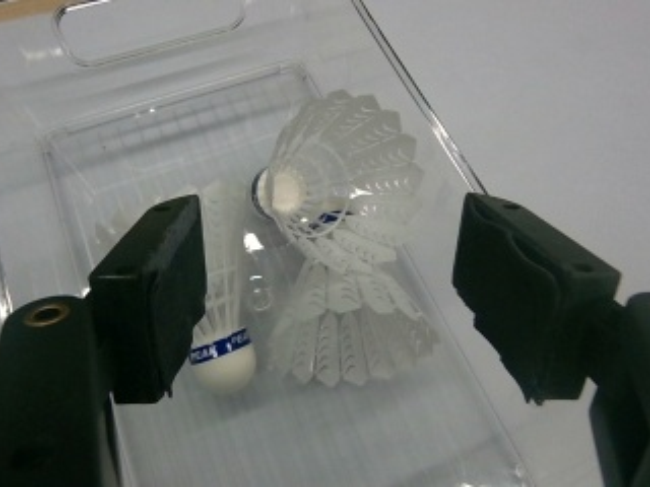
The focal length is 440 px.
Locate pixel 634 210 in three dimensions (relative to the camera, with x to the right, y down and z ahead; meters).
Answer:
(0.173, -0.019, 0.256)

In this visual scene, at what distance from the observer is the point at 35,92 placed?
236 millimetres

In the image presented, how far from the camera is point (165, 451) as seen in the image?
17.6cm

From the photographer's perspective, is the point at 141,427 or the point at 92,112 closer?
the point at 141,427

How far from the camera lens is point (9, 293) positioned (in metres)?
0.190

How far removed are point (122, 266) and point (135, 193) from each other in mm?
160

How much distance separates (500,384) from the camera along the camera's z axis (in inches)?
8.12

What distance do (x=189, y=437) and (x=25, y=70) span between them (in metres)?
0.223

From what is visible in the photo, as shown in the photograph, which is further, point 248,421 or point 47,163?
point 47,163

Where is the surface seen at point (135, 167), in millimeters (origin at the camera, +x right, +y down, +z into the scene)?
(-100, -40, 226)

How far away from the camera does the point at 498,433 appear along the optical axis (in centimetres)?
19.8

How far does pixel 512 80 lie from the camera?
0.932ft

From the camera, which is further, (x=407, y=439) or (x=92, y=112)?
(x=92, y=112)

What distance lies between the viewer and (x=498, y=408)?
20.2 cm

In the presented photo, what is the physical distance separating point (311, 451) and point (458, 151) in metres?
0.177

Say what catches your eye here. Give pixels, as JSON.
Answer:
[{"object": "clear plastic tray", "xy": [1, 252]}]

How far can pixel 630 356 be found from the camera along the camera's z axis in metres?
0.069

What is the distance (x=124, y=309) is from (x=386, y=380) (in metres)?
0.149
